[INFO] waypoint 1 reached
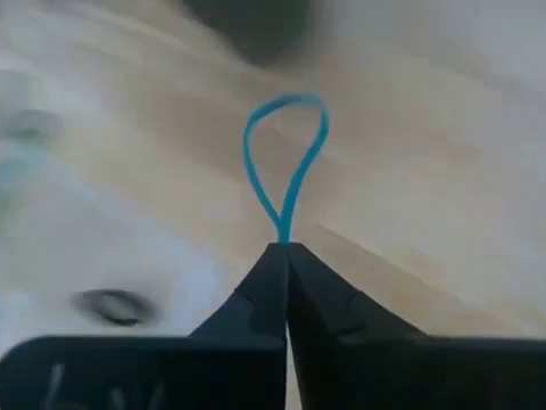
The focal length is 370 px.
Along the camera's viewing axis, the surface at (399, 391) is 43 millimeters out.
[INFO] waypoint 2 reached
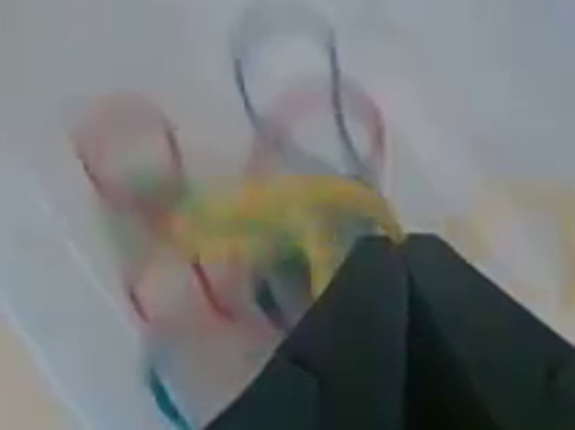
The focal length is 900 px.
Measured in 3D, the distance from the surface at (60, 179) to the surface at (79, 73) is 30 millimeters.
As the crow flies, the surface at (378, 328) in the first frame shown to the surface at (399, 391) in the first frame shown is 18 millimeters.
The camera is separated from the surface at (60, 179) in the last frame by 250 millimeters.
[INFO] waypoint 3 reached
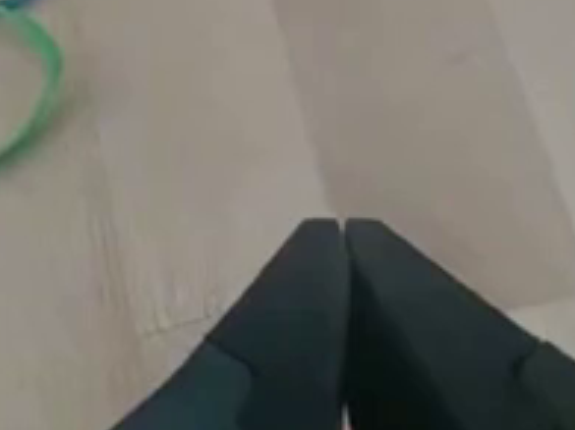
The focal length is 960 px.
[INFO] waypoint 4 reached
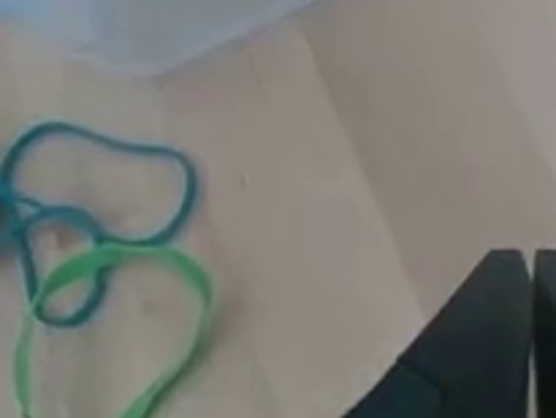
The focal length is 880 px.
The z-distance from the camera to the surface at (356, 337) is 234 millimeters.
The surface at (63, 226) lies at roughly 279 millimeters from the camera.
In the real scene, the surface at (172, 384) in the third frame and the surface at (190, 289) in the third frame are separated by 136 millimeters, point to point.
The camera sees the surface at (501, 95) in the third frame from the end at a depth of 247 millimeters.
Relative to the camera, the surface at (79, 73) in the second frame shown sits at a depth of 252 millimeters.
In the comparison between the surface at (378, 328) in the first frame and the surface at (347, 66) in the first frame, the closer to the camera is the surface at (378, 328) in the first frame.
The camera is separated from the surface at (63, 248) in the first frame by 331 millimeters.
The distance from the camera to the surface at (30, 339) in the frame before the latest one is 206 millimeters.
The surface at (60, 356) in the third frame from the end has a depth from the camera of 248 millimeters.
